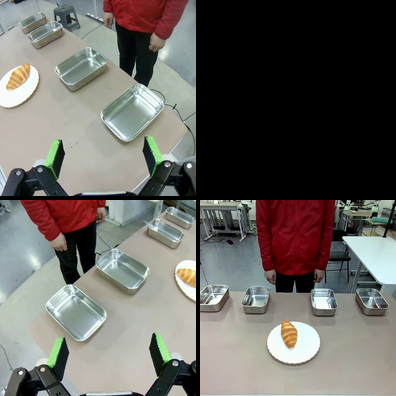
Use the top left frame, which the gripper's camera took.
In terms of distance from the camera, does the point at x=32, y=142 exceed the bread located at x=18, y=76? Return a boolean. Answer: false
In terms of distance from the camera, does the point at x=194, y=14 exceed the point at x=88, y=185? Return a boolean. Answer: true
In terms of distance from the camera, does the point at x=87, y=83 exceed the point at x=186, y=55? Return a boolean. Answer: false
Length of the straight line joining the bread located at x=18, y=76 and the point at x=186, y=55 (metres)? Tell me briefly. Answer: Straight line: 2.165 m.
